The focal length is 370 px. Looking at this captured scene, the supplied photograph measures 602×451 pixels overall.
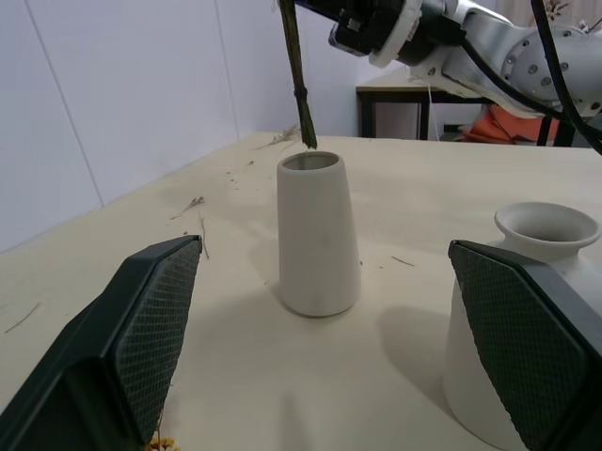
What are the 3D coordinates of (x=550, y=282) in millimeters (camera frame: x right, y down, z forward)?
(48, 11, 70)

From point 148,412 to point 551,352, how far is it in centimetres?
7.3

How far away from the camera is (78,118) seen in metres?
0.58

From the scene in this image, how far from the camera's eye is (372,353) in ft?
0.97

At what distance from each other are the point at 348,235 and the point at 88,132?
1.660 feet

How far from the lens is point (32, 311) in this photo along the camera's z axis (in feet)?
1.30

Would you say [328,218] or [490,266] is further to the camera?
[328,218]

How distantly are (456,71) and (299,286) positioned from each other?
21.7cm

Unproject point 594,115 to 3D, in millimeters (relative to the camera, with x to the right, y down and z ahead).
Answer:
(210, -80, 260)

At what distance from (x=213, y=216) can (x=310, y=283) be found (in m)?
0.30

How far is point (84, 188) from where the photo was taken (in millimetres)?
608

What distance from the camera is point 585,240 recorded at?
17.2 cm

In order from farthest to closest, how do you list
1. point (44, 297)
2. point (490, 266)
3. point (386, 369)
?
point (44, 297), point (386, 369), point (490, 266)

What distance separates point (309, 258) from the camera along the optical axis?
0.31 m

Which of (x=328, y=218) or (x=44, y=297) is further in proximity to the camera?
(x=44, y=297)

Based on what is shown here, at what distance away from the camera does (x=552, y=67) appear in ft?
0.77

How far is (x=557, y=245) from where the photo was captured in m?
0.17

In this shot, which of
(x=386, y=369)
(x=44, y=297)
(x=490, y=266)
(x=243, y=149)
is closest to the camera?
(x=490, y=266)

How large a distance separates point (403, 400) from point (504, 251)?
20.1 centimetres

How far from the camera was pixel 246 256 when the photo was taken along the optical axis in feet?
1.47

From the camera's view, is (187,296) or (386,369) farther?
(386,369)

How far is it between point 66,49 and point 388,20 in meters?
0.52

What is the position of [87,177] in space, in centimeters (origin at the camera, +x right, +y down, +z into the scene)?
(-35.2, -8.2, 61.0)
